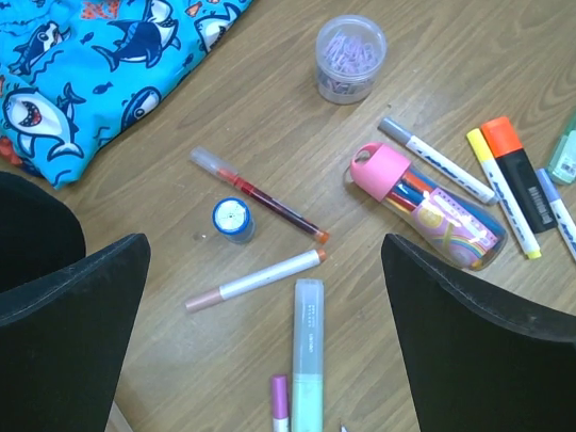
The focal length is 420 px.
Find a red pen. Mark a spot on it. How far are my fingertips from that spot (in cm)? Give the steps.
Where the fingertips would meet: at (263, 243), depth ≈ 14.9 cm
Red pen: at (209, 161), depth ≈ 37.1 cm
Forward = object depth − fingertip depth = 37.1 − 14.9 = 22.2 cm
Right of the fingertips ≈ -5.8 cm
Down from the fingertips ≈ -4.5 cm
Distance = √(forward² + right² + down²) = √(22.2² + (-5.8)² + (-4.5)²) = 23.4 cm
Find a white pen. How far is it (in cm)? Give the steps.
Pixel: (389, 126)
Opposite edges: (381, 120), (495, 201)
Size in pixels = √((495 − 381)² + (201 − 120)²) = 140 px
Real size ≈ 12.1 cm
Depth = focal length × real size / size in pixels = 420 × 12.1 / 140 = 36.3 cm
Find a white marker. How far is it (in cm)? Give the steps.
Pixel: (526, 238)
Opposite edges: (472, 130), (535, 257)
Size in pixels = √((535 − 472)² + (257 − 130)²) = 142 px
Real size ≈ 12.2 cm
Depth = focal length × real size / size in pixels = 420 × 12.2 / 142 = 36.1 cm
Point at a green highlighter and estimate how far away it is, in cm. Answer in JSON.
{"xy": [563, 169], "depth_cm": 36.1}
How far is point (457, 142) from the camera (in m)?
0.383
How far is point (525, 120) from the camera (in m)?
0.388
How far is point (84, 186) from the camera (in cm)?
37.4
